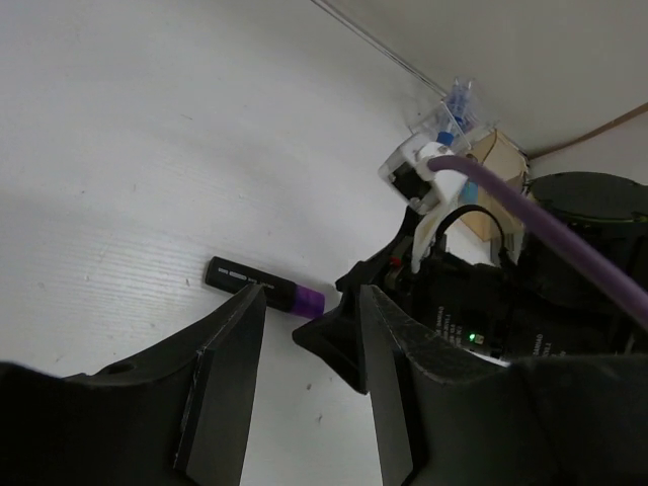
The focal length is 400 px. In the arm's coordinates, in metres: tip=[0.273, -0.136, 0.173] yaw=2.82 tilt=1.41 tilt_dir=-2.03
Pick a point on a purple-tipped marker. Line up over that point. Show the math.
Purple-tipped marker: pixel (228, 275)
Going straight down, the gripper lands at: (166, 362)
Offset right in the picture ≈ 0.032 m
Offset up in the picture ≈ 0.066 m
Picture right, in the arm's axes = (cos(yaw), sin(yaw)) = (cos(2.82), sin(2.82)) = (-0.949, 0.316)
Picture up, in the arm's axes = (-sin(yaw), cos(yaw)) = (-0.316, -0.949)
Move = offset right × picture right + offset up × picture up = 0.032 × (-0.949, 0.316) + 0.066 × (-0.316, -0.949) = (-0.051, -0.053) m
Target = tip + move = (0.273, -0.136) + (-0.051, -0.053) = (0.222, -0.189) m
Distance to move = √((-0.051)² + (-0.053)²) = 0.074 m
Already lined up (within 0.02 m)? 0.074 ≥ 0.02, so no
